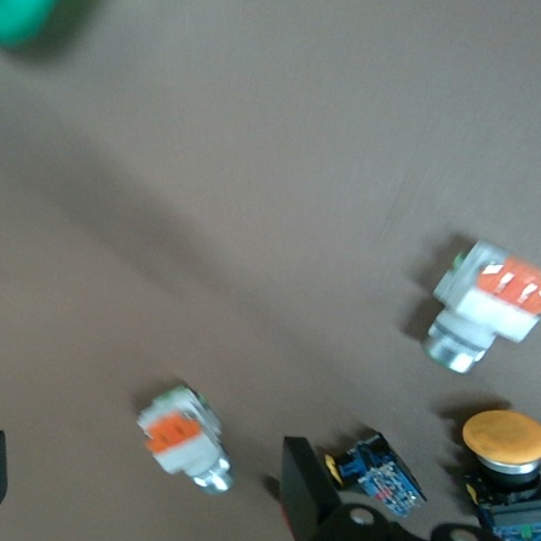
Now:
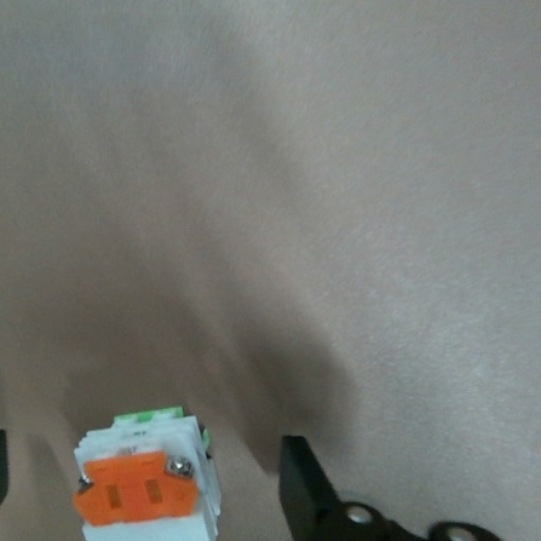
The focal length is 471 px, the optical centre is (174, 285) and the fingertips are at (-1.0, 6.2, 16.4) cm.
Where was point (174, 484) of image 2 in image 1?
[183, 425]
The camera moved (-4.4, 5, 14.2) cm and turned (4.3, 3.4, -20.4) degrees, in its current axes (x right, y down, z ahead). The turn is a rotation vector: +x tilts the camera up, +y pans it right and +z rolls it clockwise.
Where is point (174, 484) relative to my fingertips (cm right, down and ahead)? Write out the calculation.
In image 1: (183, 425)
Lens distortion: small
Corrected for the turn = (183, 425) rotated by (-4.3, -3.4, 20.4) degrees = (98, 453)
Disparity in x = 98 - 174 = -76 px
Pixels from centre = 98 - 174 = -76 px
Depth = (focal length * move right - pixels from centre * move ahead) / disparity = (471 * (-4.4) - (-76) * 14.2) / (-76) = (-2072.4 - (-1079.2)) / (-76) = -993.2 / (-76) = 13.1 cm
Right of the camera = (x - centre x) * depth / focal length = (174 - 174) * 13.1 / 471 = 0.0 cm
Down from the camera = (y - centre y) * depth / focal length = (484 - 285) * 13.1 / 471 = 5.5 cm
From the fingertips = (right, down, depth) - fingertips = (0.0, 5.5, 13.1) - (-1.0, 6.2, 16.4) = (1.0, -0.7, -3.3) cm
Between the fingers? maybe
